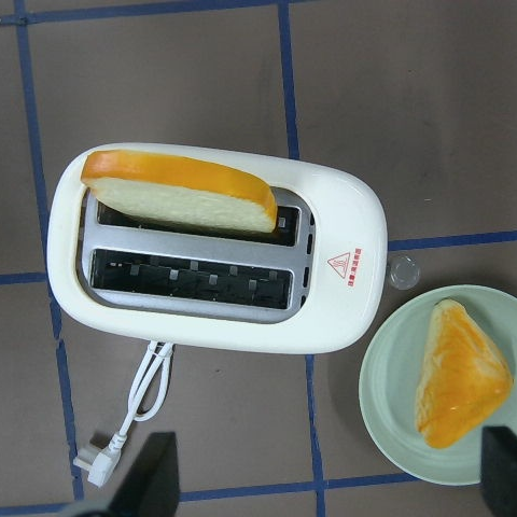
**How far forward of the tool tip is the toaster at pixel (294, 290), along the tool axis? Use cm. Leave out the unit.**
17.3

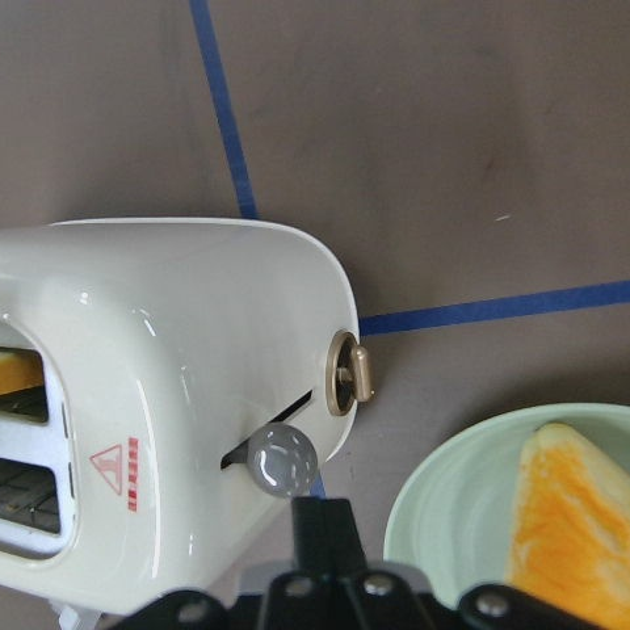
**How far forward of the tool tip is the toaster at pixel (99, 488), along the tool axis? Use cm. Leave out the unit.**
3.6

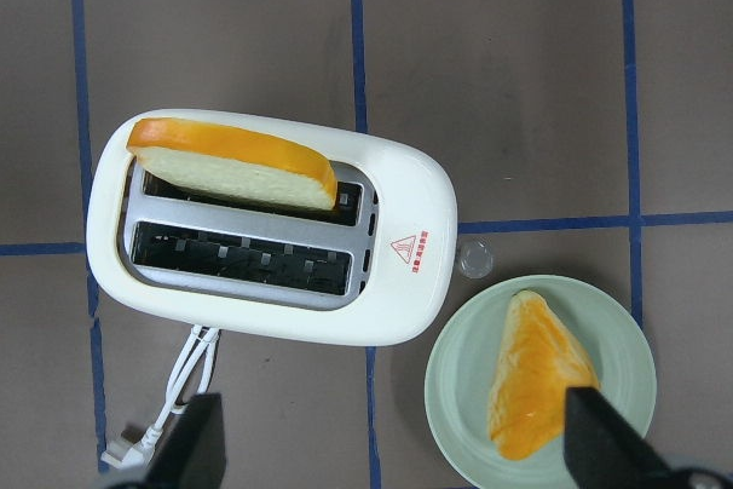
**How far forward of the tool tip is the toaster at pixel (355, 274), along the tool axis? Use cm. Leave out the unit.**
17.8

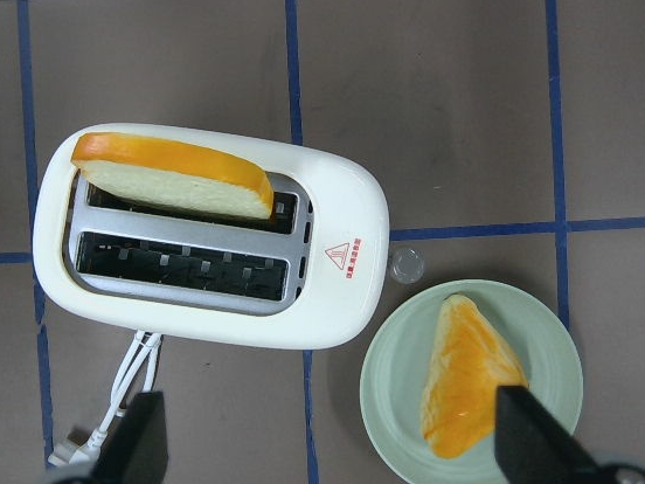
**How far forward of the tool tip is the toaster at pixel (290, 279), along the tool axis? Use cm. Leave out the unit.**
18.0

